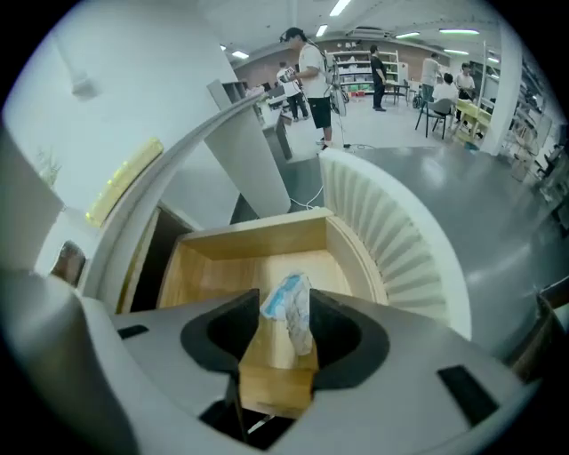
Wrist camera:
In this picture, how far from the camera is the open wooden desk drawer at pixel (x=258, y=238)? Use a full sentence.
The camera's distance to the open wooden desk drawer at pixel (x=258, y=238) comes out to 20.2 cm.
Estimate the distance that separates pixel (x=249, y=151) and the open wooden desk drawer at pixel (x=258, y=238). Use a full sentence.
The segment joining pixel (x=249, y=151) and the open wooden desk drawer at pixel (x=258, y=238) has a length of 53.7 cm.
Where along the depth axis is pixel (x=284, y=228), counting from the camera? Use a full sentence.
The estimated depth of pixel (x=284, y=228) from the camera is 18.1 cm.
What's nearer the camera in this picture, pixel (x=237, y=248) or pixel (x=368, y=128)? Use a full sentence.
Out of pixel (x=237, y=248) and pixel (x=368, y=128), closest to the camera is pixel (x=237, y=248).
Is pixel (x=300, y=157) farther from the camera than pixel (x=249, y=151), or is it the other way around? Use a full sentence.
From the camera's viewpoint, the farther of pixel (x=300, y=157) and pixel (x=249, y=151) is pixel (x=300, y=157).
